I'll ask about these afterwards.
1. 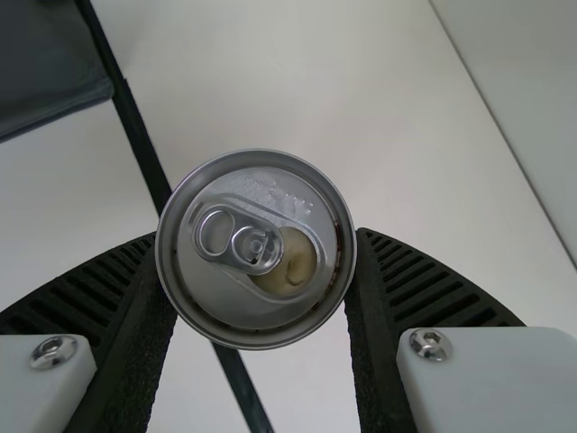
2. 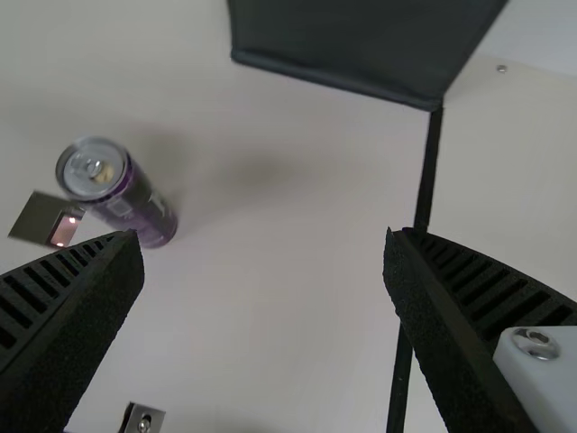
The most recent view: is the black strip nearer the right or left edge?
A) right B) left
A
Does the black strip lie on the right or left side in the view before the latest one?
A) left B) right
A
